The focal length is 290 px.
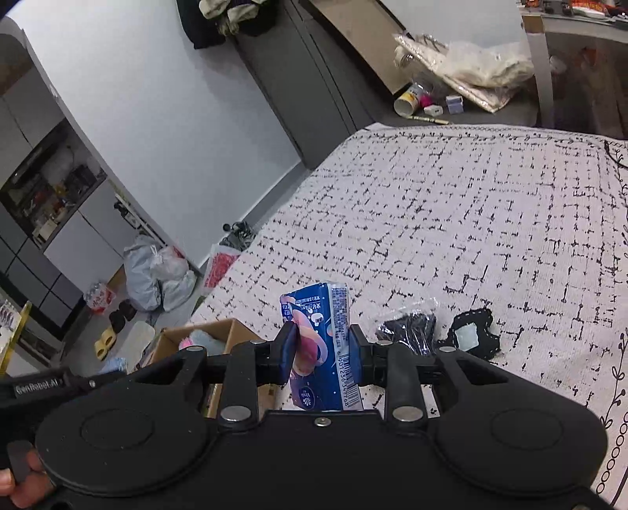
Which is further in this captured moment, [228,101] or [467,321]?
[228,101]

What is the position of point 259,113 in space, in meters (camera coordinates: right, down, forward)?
(-0.355, -0.815, 1.474)

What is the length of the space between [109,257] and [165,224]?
4.212 ft

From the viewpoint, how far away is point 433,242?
36.2cm

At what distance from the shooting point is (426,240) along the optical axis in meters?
0.369

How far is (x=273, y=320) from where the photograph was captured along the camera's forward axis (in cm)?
41.1

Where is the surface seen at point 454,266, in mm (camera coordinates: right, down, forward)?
(153, 9, 317)

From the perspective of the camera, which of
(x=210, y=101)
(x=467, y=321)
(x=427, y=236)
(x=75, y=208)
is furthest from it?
(x=75, y=208)

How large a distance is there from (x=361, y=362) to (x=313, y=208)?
18.25 inches

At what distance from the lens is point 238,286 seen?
0.491 meters

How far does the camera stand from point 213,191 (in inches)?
55.10

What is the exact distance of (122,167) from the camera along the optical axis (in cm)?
103.8

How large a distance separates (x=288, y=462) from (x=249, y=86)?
5.603 feet

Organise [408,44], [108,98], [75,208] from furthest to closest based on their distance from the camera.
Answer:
[75,208]
[108,98]
[408,44]

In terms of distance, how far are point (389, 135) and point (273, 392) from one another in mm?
560

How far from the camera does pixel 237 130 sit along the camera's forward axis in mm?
1408

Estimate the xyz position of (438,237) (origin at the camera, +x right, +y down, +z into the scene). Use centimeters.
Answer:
(15.1, -2.9, 36.1)

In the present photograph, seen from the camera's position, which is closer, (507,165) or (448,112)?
(507,165)

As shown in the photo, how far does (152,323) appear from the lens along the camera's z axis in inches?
55.00

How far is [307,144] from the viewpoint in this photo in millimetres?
1625

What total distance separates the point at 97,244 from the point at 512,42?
9.262ft

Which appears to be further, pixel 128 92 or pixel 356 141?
pixel 128 92

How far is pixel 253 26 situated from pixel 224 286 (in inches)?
46.27
